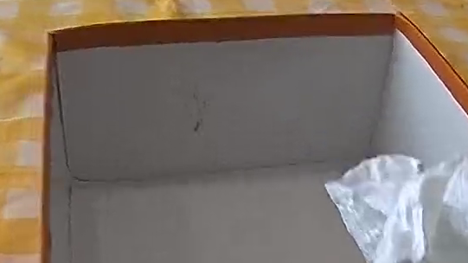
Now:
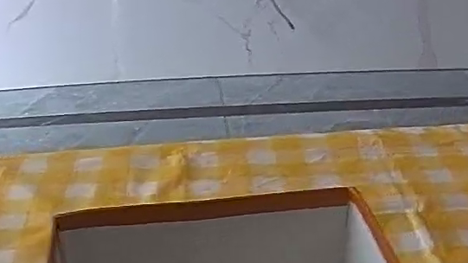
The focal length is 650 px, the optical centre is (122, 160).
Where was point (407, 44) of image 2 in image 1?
out of view
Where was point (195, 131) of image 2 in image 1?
hidden
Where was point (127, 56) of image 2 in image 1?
out of view
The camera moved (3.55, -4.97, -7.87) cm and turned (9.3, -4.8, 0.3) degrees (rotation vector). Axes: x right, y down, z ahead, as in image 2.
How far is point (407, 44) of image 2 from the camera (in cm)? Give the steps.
Match in image 1: out of view, so can't triangulate
Estimated depth ≈ 180.8 cm
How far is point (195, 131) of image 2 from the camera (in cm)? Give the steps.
Match in image 1: hidden, so can't triangulate
Estimated depth ≈ 164.5 cm
